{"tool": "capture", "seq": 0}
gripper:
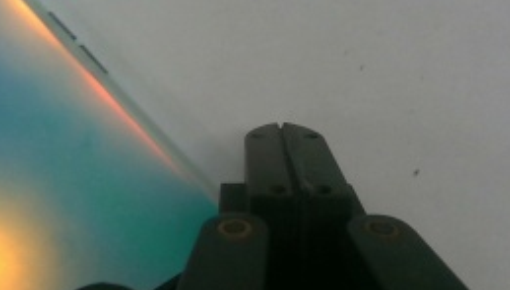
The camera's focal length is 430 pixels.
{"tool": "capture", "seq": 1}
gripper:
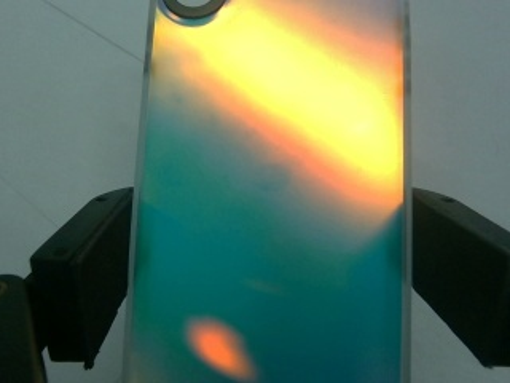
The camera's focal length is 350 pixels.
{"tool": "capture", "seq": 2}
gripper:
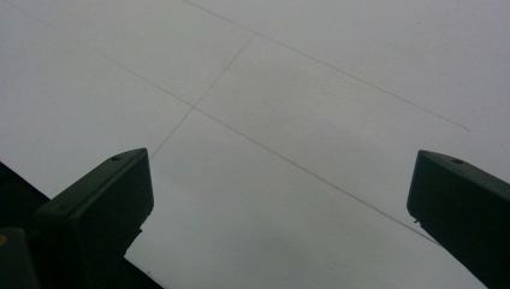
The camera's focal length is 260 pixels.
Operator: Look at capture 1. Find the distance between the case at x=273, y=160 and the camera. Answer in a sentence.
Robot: The case at x=273, y=160 is at a depth of 3.4 inches.
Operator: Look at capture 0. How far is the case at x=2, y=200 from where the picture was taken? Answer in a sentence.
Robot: As far as I can tell, the case at x=2, y=200 is 4.6 inches from the camera.
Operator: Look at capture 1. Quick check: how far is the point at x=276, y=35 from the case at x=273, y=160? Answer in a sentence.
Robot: A string stretched from the point at x=276, y=35 to the case at x=273, y=160 would measure 1.3 inches.
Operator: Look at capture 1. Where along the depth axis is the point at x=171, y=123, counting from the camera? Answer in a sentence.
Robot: The point at x=171, y=123 appears at a camera distance of 3.3 inches.
